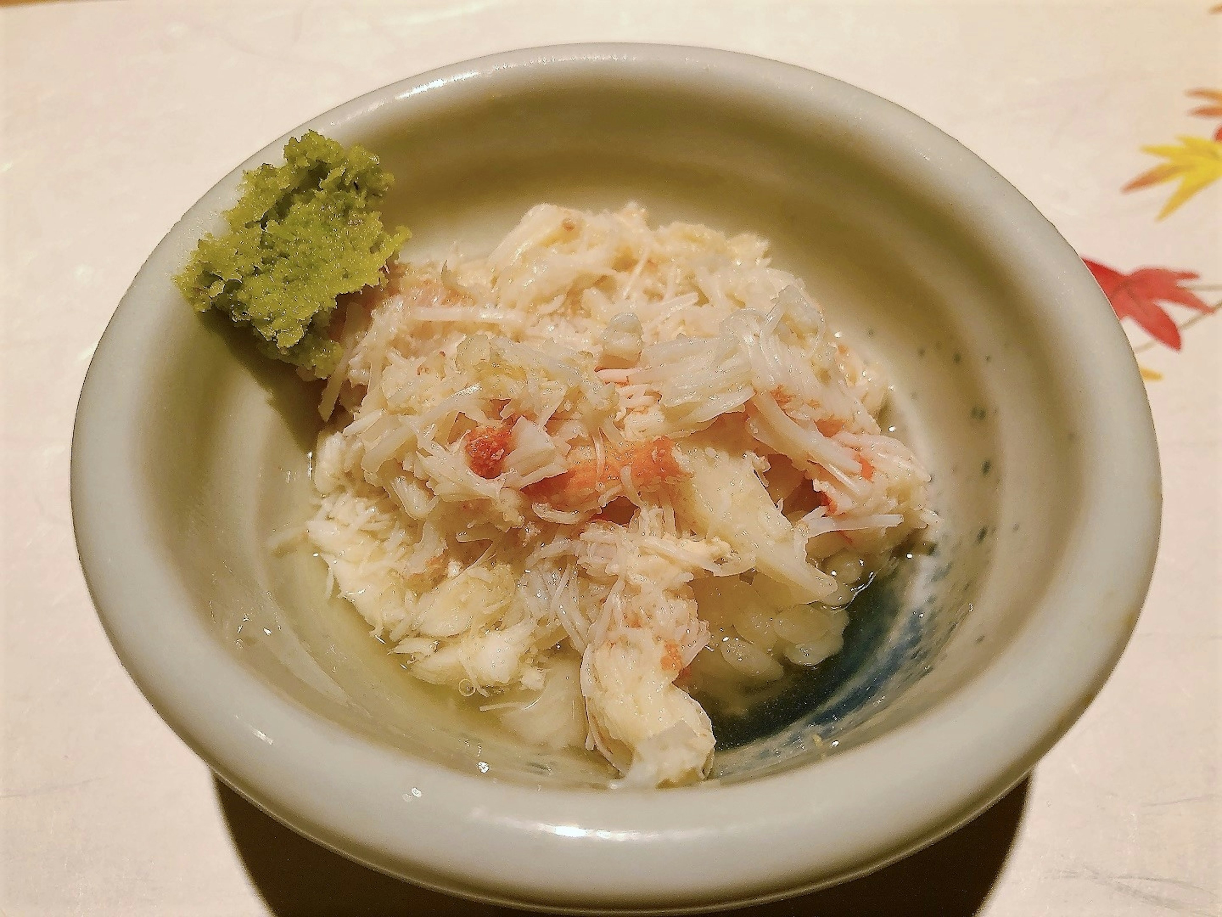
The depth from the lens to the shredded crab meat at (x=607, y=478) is 9.3 centimetres.
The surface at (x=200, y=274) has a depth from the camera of 9.3 centimetres.
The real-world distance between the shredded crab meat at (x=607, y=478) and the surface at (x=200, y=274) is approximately 4.0 centimetres.
